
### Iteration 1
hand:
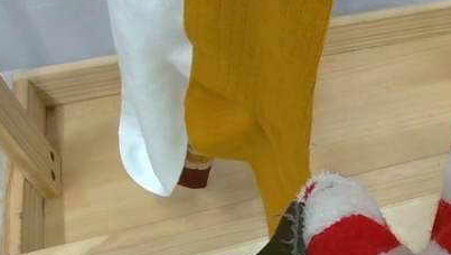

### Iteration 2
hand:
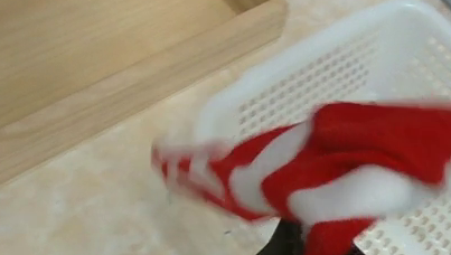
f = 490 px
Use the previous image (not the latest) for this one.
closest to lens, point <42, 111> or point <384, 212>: Point <384, 212>.
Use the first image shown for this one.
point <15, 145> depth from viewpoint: 43 cm.
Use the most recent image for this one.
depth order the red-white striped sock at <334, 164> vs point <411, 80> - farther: Point <411, 80>.
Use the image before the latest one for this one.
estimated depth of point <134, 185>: 51 cm.
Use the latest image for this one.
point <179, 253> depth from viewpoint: 40 cm.
